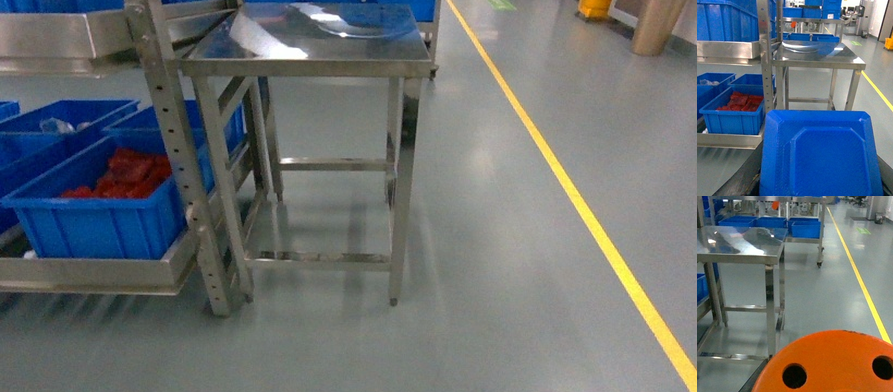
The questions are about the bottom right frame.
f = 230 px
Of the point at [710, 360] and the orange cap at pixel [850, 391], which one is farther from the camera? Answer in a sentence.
Out of the orange cap at pixel [850, 391] and the point at [710, 360], the one further from the camera is the point at [710, 360].

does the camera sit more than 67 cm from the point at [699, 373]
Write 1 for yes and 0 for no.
1

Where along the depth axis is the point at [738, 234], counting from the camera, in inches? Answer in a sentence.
The point at [738, 234] lies at roughly 53.2 in from the camera.

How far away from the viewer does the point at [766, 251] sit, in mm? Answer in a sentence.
Relative to the camera, the point at [766, 251] sits at a depth of 1031 mm.

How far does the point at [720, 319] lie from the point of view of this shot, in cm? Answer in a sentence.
Looking through the camera, the point at [720, 319] is about 183.1 cm away.

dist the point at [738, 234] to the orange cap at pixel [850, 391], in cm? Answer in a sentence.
Measured point to point, the point at [738, 234] and the orange cap at pixel [850, 391] are 137.6 cm apart.

